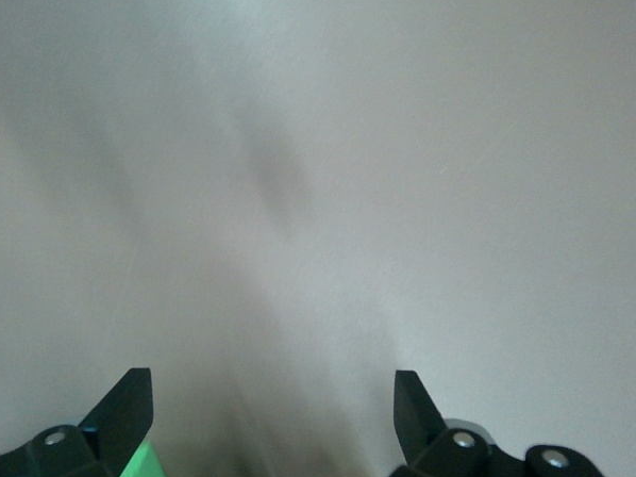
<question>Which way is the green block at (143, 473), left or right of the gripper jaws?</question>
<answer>left</answer>
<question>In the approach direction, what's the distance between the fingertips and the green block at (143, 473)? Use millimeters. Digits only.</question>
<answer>95</answer>
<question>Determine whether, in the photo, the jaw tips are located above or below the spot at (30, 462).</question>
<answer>above</answer>
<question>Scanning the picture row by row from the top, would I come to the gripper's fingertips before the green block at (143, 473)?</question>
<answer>yes</answer>
